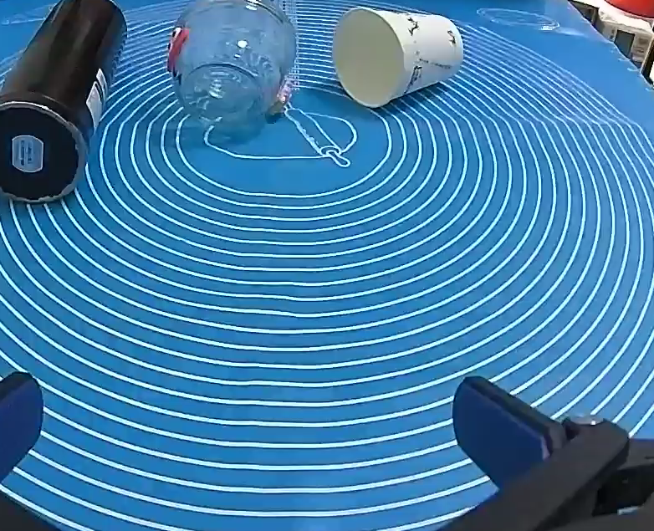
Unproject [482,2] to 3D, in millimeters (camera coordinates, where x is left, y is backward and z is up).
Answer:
(-176, -626, 282)

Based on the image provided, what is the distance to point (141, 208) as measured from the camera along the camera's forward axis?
337mm

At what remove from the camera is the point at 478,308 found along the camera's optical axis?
0.298 m

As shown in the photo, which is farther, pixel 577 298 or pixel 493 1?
pixel 493 1

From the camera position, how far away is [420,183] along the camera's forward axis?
1.207 ft

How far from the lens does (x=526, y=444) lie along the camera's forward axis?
110 mm

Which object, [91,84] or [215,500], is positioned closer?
[215,500]

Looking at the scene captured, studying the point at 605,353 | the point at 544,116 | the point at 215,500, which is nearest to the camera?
the point at 215,500

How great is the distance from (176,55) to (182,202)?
0.333ft

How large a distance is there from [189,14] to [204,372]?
9.53 inches

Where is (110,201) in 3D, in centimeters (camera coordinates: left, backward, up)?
(12.3, -34.0, 3.6)

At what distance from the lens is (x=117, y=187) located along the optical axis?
1.145 feet

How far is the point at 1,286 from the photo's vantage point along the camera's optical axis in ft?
0.931

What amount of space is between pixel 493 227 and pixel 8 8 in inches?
21.73

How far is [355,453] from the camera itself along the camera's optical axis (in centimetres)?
23.7

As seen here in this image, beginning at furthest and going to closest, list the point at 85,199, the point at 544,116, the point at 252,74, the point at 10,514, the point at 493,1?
the point at 493,1, the point at 544,116, the point at 252,74, the point at 85,199, the point at 10,514

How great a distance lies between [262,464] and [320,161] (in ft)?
0.670

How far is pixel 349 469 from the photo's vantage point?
0.760 feet

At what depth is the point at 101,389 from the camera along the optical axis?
9.76 inches

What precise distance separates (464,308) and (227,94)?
194 millimetres

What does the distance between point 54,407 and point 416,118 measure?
0.303m

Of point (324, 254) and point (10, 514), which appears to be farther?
point (324, 254)

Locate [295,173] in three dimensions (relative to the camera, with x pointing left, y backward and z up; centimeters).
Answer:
(1.8, -36.9, 5.5)
